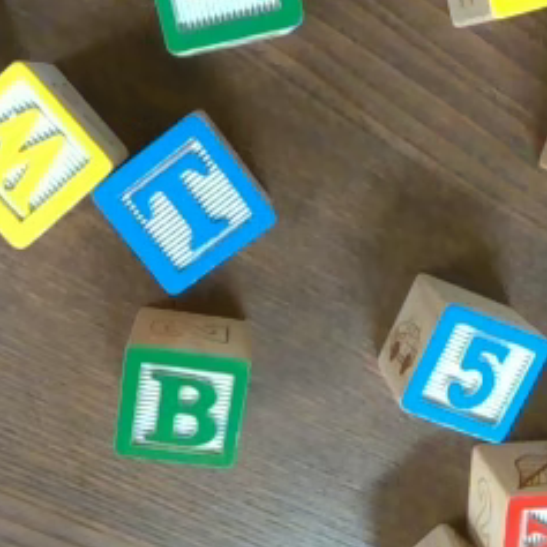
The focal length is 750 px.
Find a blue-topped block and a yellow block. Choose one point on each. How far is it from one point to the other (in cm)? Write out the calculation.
Blue-topped block: at (183, 199), depth ≈ 16.8 cm
Yellow block: at (19, 153), depth ≈ 16.3 cm
Offset across the image ≈ 3.6 cm
Depth offset = 16.8 − 16.3 = 0.5 cm
Total distance = √(offset across the image² + depth offset²) = √(3.6² + 0.5²) = 3.6 cm
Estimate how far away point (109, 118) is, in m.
0.191
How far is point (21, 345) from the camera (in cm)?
20.8
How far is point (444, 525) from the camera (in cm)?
23.2
